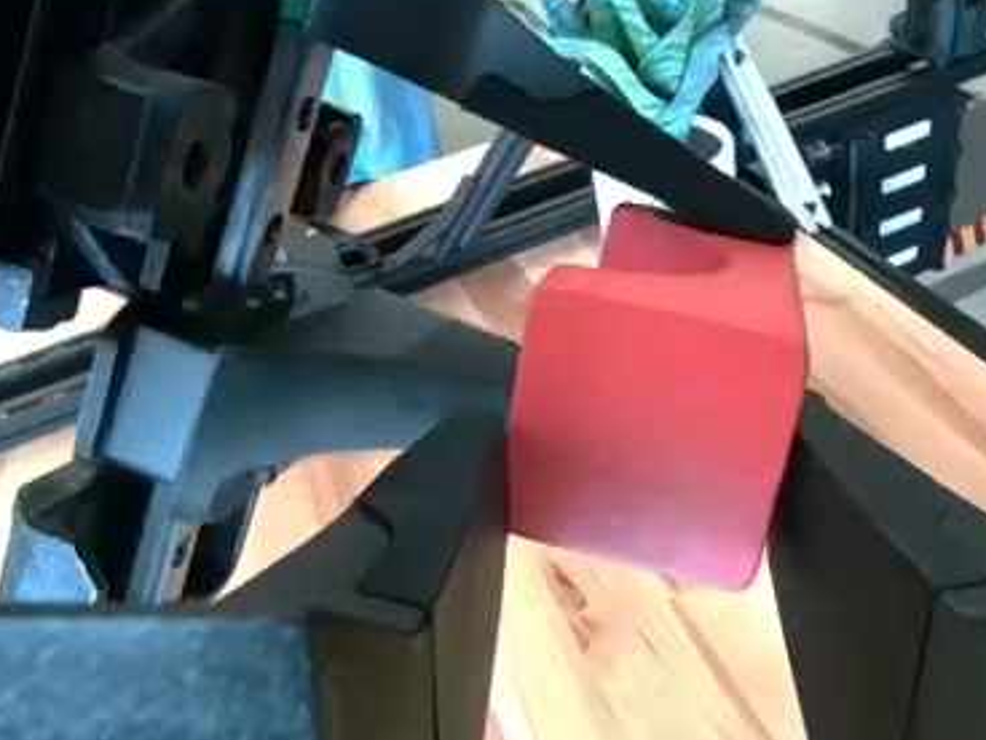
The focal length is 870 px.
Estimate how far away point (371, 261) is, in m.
0.629
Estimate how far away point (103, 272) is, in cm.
12.6
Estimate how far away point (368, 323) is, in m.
0.146
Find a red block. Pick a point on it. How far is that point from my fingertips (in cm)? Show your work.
Where the fingertips would meet: pixel (632, 438), depth ≈ 11.0 cm
Red block: pixel (663, 368), depth ≈ 8.8 cm
Forward = object depth - fingertip depth = 8.8 - 11.0 = -2.2 cm
Right of the fingertips ≈ 0.1 cm
Down from the fingertips ≈ -1.1 cm
Total distance = √(forward² + right² + down²) = √((-2.2)² + 0.1² + (-1.1)²) = 2.5 cm
